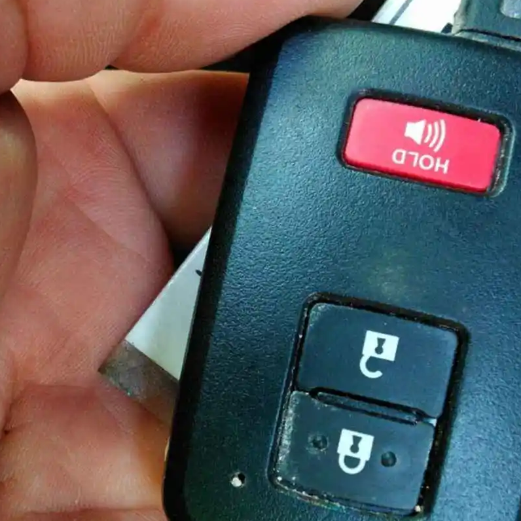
greater camera distance (the key fob button at (377,358), the paper tag at (434,4)): The paper tag
the key fob button at (377,358) maximum length: 1.7 cm
the red panic button at (423,145) estimated length: 1.8 cm
distance from camera to the black key fob: 15.6 cm
